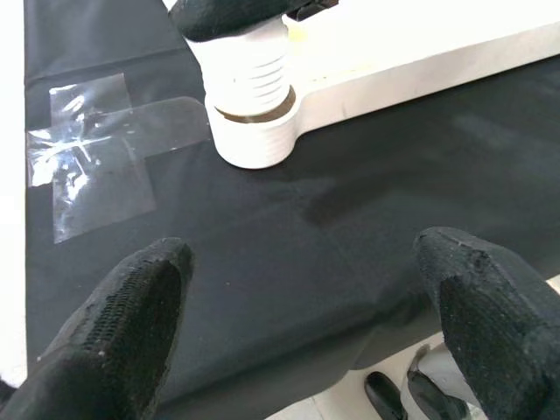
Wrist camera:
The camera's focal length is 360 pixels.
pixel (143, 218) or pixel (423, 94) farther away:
pixel (423, 94)
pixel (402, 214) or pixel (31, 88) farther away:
pixel (31, 88)
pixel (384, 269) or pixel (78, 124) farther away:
pixel (78, 124)
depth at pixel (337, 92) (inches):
8.5
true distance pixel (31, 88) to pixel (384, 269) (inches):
10.2
